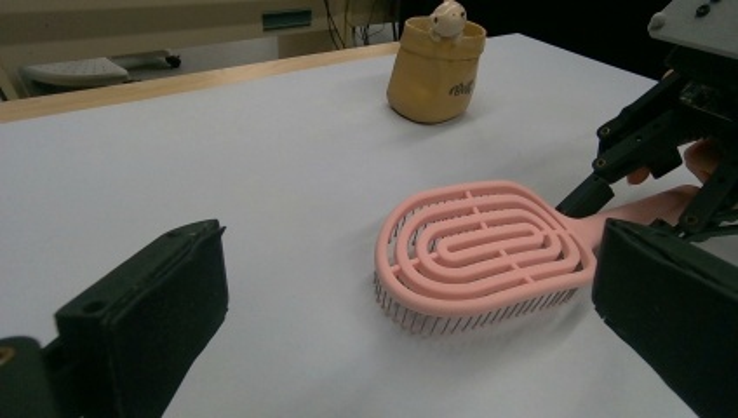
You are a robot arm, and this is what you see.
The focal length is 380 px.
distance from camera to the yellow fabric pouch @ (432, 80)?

~32.8 centimetres

